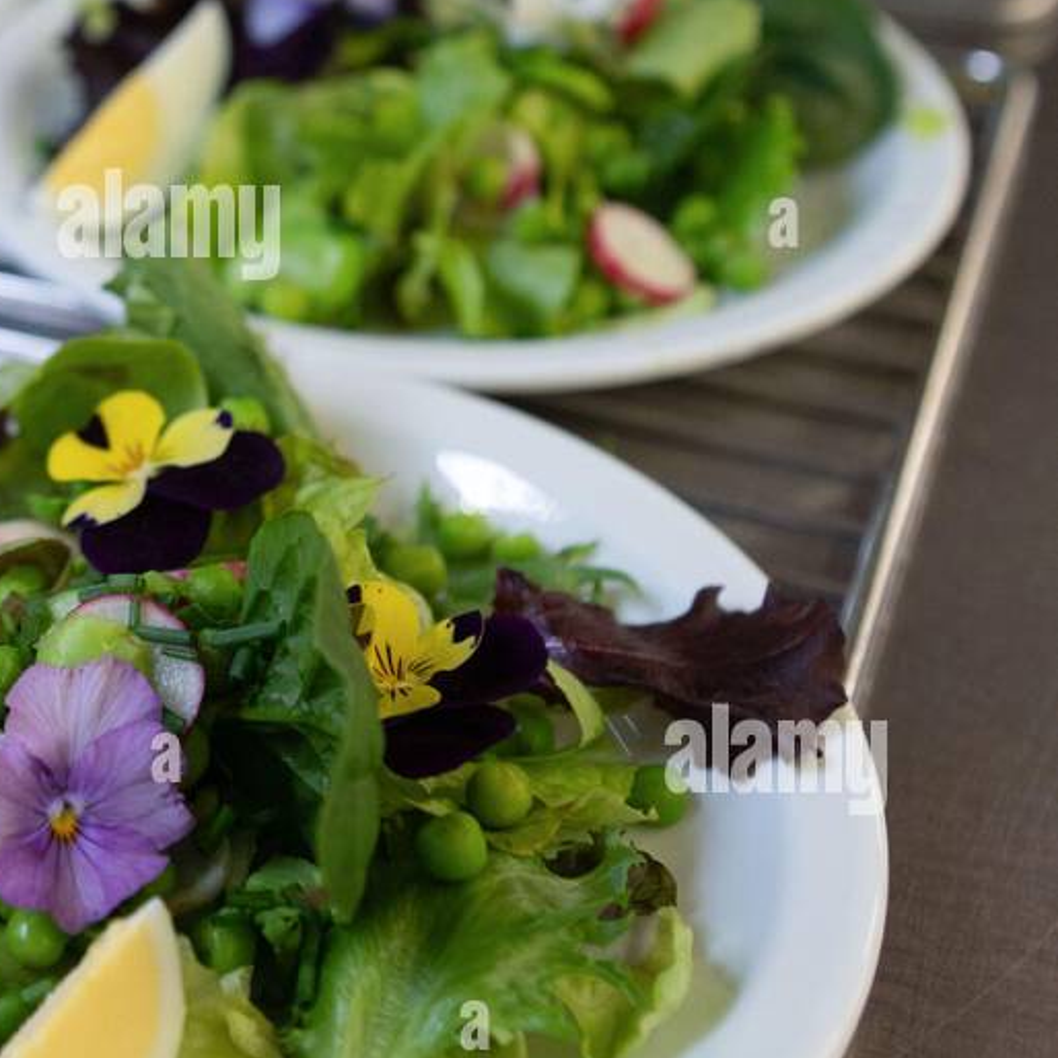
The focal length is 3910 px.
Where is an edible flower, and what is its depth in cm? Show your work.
Position in the image: (66, 791)
Edge pixels: (38, 906), (97, 659)
Span in the image = √((97 − 38)² + (906 − 659)²) = 254 px
Physical span ≈ 3.6 cm
Distance from the camera = focal length × physical span / span in the image = 3910 × 3.6 / 254 = 55.4 cm
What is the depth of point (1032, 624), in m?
0.679
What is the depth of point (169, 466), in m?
0.608
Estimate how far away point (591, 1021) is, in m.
0.546
